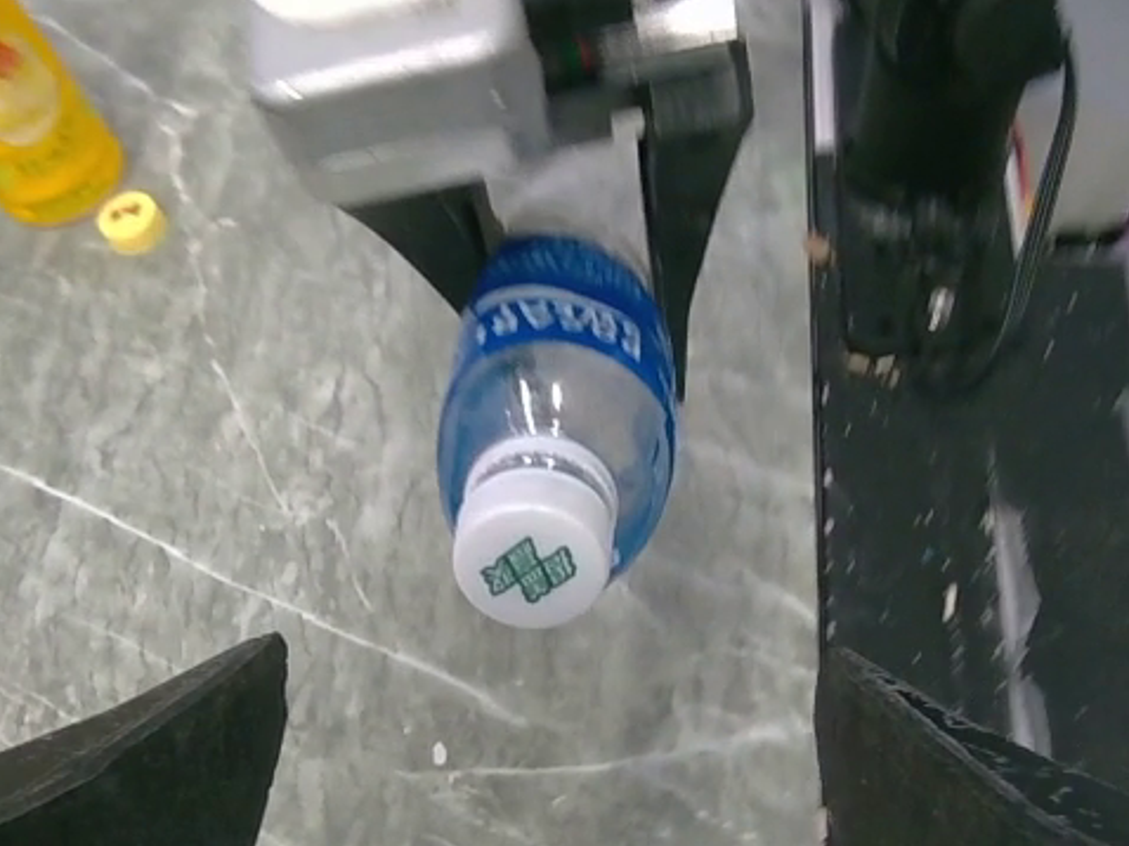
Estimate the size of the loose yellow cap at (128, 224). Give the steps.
Physical size ≈ 3.1 cm
Edges: (109, 244), (154, 199)
Size in the image = √((154 − 109)² + (244 − 199)²) = 64 px
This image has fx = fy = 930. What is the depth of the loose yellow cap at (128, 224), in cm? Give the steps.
Depth = focal length × physical size / size in the image = 930 × 3.1 / 64 = 45.0 cm
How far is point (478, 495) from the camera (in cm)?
17.2
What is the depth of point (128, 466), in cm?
39.8
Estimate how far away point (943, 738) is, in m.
0.10
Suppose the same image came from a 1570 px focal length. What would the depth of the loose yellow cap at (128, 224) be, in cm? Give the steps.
Depth = focal length × physical size / size in the image = 1570 × 3.1 / 64 = 76.0 cm
